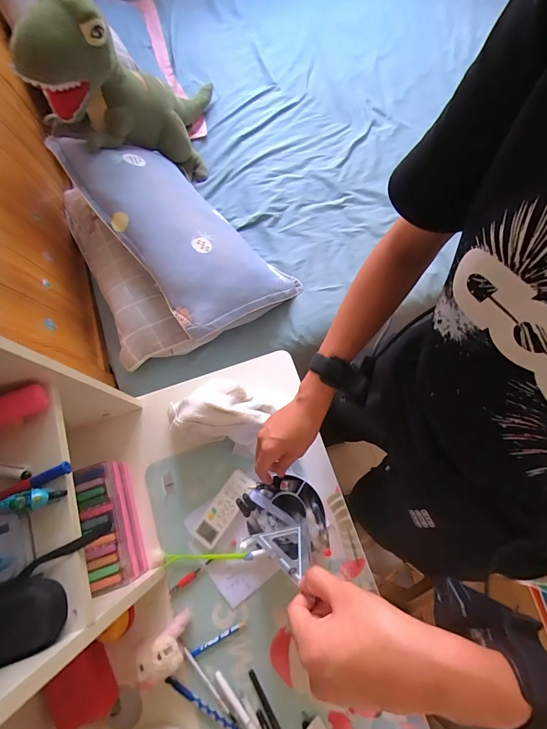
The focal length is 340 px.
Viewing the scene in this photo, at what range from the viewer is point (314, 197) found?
1.190m

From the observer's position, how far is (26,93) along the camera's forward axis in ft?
3.394

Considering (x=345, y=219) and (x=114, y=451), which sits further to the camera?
(x=345, y=219)

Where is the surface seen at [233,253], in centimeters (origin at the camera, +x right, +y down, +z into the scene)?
(-11.0, -30.6, 94.8)

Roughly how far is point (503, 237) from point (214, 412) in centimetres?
45.6

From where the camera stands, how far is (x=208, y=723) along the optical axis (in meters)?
0.523

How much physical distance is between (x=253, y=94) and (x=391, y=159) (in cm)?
65.0

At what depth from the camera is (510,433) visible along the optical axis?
0.919ft

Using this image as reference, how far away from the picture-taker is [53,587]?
1.170ft

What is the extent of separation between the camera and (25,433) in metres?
0.420

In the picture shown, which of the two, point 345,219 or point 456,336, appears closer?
point 456,336

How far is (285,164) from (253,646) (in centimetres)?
138.5

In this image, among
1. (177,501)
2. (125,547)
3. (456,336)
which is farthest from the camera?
(177,501)

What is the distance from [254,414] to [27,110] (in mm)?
1215

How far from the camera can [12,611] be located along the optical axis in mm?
328

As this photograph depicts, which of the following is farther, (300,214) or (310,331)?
(300,214)

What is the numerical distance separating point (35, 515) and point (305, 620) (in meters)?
0.315

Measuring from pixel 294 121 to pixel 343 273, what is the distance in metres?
0.728

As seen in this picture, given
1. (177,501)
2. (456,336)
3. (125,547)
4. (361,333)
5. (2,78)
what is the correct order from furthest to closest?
(2,78) → (177,501) → (125,547) → (361,333) → (456,336)

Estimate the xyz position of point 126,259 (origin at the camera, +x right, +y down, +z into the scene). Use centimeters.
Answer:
(-39.7, -28.4, 92.3)

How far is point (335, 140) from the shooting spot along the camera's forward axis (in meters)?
1.281

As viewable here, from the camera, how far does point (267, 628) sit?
56.3cm

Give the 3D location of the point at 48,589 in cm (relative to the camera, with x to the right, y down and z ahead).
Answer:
(-23.0, 23.1, 35.1)
